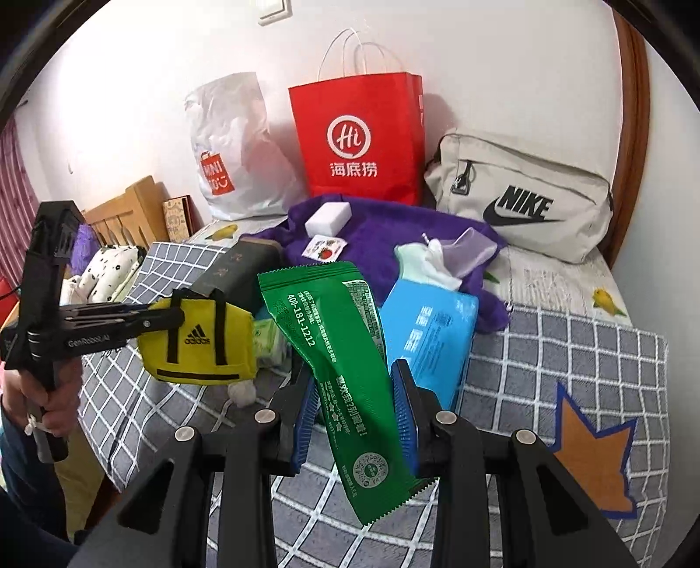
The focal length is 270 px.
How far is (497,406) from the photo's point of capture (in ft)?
0.701

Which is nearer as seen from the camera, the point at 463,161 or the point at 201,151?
the point at 463,161

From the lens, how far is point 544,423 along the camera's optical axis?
0.190m

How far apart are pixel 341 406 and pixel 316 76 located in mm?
642

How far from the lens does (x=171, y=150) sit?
66.9 cm

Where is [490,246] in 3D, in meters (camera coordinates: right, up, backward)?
(0.170, 0.064, -0.305)

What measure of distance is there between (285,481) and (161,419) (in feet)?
0.537

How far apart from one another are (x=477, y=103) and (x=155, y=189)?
1074 millimetres

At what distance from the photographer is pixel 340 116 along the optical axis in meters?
0.399

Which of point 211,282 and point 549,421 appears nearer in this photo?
point 549,421

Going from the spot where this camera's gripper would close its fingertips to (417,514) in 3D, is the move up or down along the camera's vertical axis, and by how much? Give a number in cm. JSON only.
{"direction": "down", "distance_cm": 12.8}

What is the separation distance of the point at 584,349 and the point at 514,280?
0.485 ft

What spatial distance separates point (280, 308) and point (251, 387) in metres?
0.165

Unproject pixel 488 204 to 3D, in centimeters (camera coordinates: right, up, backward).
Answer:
(21.5, 15.0, -37.8)

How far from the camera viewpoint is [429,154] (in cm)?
49.5

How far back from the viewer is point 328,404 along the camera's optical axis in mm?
103

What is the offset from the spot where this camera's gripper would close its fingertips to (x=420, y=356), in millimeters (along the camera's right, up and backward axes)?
(49, -9, -73)

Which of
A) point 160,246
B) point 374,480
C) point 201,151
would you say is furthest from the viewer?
point 160,246

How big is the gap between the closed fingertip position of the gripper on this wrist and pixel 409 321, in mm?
112

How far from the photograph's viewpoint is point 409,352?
0.206 metres

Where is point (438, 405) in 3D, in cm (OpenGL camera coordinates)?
(2.9, -3.8, -8.7)

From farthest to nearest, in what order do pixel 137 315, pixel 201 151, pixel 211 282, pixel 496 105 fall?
pixel 201 151 → pixel 496 105 → pixel 211 282 → pixel 137 315

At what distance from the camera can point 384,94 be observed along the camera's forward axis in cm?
34.7

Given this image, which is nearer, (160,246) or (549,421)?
(549,421)

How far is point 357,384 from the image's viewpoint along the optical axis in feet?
0.353

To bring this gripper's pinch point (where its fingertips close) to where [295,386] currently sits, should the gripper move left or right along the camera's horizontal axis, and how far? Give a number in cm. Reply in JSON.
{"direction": "left", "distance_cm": 2.4}

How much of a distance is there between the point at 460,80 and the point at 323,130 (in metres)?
0.300
